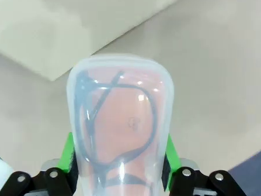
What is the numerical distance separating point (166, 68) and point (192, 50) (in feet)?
0.14

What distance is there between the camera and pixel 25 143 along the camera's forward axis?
0.33m

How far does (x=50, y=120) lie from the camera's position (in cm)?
31.1

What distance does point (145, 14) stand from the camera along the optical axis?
22.0cm

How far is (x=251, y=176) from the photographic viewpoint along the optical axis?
1.78m

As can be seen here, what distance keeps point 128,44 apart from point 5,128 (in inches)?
9.91

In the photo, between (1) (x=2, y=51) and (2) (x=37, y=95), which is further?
(2) (x=37, y=95)

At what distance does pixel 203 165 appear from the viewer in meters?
0.38

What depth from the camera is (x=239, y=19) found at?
0.823 feet

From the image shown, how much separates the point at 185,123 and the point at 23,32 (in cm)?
26.3

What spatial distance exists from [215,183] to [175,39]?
0.21 metres

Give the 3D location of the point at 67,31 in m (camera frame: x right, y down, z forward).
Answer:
(-0.065, -0.067, 0.201)

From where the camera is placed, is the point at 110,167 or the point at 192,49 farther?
the point at 192,49

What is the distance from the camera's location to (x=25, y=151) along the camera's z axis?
13.49 inches

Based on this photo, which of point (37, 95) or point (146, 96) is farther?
point (37, 95)

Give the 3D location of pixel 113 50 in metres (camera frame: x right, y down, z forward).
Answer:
(-0.022, -0.061, 0.266)

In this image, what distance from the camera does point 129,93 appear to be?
0.12m
